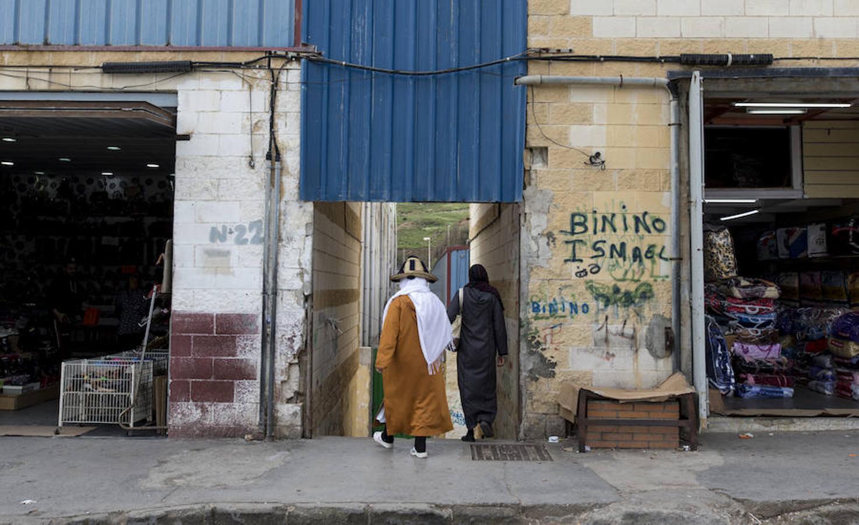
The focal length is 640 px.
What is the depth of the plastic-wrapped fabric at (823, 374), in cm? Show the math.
Edge pixels: (808, 373), (835, 376)
Real size ≈ 35.8 cm
Size in the image = √((835 - 808)² + (376 - 373)²) = 27 px
Distance = focal length × real size / size in the image = 640 × 35.8 / 27 = 848.6 cm
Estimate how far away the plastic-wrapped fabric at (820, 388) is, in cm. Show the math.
Edge pixels: (807, 386), (834, 388)
Real size ≈ 35.2 cm
Size in the image = √((834 - 807)² + (388 - 386)²) = 27 px
Distance = focal length × real size / size in the image = 640 × 35.2 / 27 = 834.4 cm
